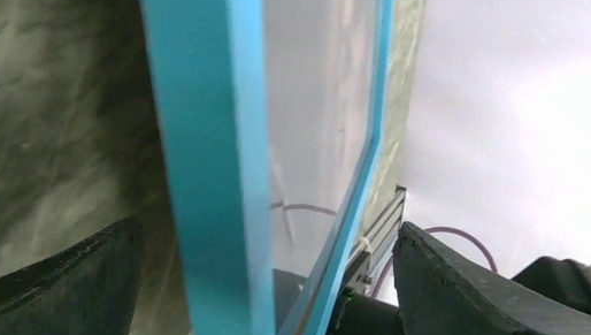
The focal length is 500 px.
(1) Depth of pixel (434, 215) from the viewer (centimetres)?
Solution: 73.7 cm
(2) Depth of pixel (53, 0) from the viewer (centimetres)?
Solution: 14.6 cm
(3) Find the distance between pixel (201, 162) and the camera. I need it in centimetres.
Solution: 11.9 cm
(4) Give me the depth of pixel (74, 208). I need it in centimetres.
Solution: 17.2 cm
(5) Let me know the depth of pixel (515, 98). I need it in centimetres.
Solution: 64.5 cm
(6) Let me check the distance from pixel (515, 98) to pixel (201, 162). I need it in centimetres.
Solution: 61.5 cm
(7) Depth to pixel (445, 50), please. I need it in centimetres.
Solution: 66.4 cm
